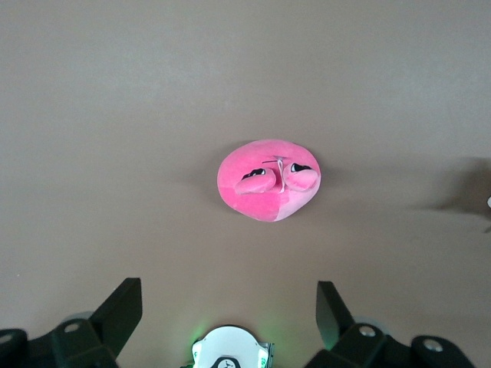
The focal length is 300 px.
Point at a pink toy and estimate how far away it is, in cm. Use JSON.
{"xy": [268, 179], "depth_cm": 43.6}
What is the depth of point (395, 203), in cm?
62.2
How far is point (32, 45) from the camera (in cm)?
59.1
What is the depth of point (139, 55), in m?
0.584
